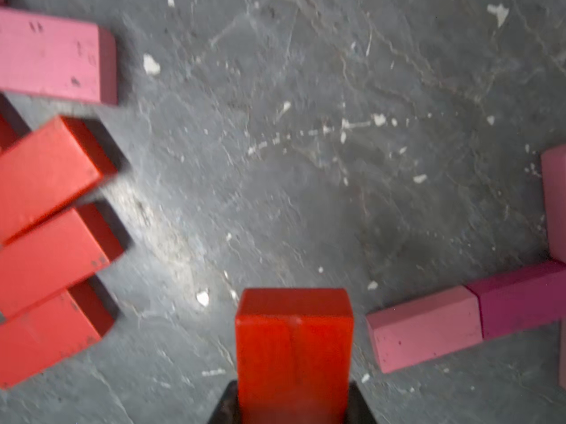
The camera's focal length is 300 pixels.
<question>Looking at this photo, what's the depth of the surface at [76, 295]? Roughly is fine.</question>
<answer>The surface at [76, 295] sits about 151 millimetres away.</answer>
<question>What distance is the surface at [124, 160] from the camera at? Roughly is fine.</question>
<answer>It's roughly 152 millimetres from the lens.</answer>
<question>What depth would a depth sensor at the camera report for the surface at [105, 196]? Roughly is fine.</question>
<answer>The camera is 154 millimetres from the surface at [105, 196].</answer>
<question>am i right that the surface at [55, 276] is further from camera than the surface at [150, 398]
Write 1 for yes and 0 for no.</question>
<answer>0</answer>
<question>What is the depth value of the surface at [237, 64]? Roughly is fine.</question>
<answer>Around 145 millimetres.</answer>
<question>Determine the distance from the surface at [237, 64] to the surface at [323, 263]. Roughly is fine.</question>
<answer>Approximately 103 millimetres.</answer>
